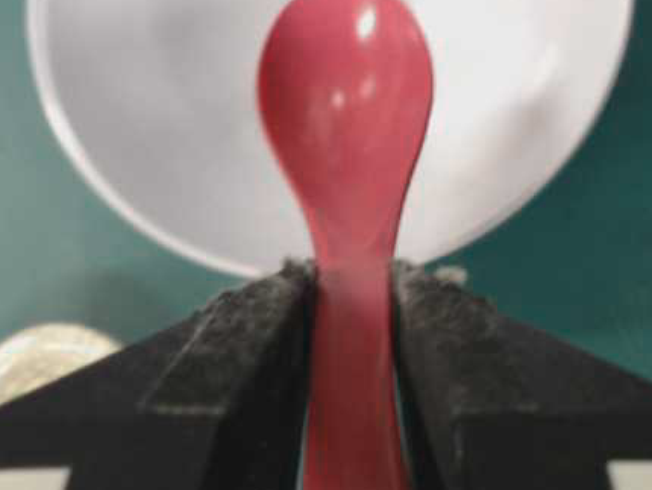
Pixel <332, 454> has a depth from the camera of 15 centimetres.
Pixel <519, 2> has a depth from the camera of 29 centimetres.
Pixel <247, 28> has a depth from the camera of 31 centimetres.
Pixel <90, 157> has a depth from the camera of 25 centimetres.
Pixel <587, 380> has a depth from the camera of 9 centimetres.
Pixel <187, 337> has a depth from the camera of 11 centimetres.
